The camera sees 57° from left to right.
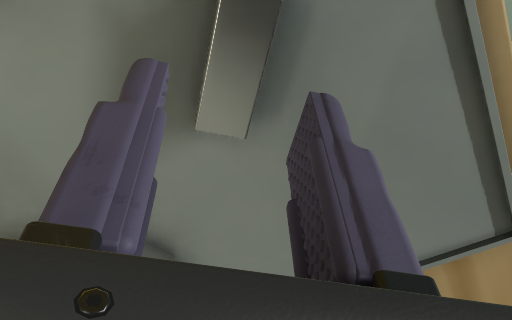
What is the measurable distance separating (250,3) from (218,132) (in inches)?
2.12

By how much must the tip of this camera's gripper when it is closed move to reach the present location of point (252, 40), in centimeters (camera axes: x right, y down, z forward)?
(0.7, -2.8, 1.7)

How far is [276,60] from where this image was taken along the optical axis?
194 millimetres

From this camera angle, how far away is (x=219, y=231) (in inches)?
9.84

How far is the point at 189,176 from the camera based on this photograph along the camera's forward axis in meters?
0.228

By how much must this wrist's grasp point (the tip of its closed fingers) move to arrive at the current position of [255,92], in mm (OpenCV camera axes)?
(8, -11, 30)

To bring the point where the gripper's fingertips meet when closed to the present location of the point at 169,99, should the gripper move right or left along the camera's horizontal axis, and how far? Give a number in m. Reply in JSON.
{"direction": "left", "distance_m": 0.029}

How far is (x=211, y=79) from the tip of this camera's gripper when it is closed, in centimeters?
3.2

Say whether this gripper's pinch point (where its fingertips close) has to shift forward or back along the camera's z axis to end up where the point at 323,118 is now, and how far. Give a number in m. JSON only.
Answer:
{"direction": "back", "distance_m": 0.018}

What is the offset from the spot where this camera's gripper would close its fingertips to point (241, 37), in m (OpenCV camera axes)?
(0.003, -0.029, 0.017)

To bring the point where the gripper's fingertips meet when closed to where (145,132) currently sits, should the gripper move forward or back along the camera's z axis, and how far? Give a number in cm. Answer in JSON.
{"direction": "back", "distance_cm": 4.4}

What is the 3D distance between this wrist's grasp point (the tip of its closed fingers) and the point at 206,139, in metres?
0.065

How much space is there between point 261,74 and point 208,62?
20 mm

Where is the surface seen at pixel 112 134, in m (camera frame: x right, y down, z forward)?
(-0.032, -0.006, 0.104)

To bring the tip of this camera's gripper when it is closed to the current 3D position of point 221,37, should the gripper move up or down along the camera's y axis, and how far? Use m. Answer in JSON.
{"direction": "up", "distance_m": 0.029}

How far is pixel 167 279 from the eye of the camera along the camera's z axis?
2.53 inches

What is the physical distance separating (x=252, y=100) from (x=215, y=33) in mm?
30

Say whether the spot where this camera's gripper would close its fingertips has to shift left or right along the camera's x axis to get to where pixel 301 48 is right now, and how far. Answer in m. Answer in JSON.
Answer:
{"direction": "right", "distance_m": 0.026}

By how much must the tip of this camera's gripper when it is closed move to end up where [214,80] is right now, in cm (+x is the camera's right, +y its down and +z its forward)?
(-0.8, -1.5, 2.6)

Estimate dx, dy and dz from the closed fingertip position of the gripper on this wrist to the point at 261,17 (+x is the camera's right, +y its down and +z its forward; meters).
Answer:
(0.010, -0.035, 0.012)
